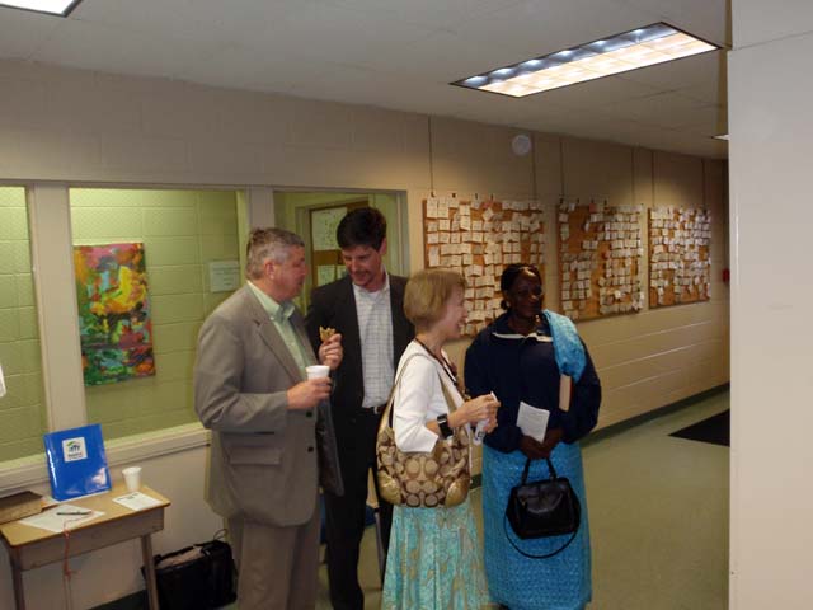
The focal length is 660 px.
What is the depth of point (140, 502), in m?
2.912
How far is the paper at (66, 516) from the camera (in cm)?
276.2
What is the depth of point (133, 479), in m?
3.016
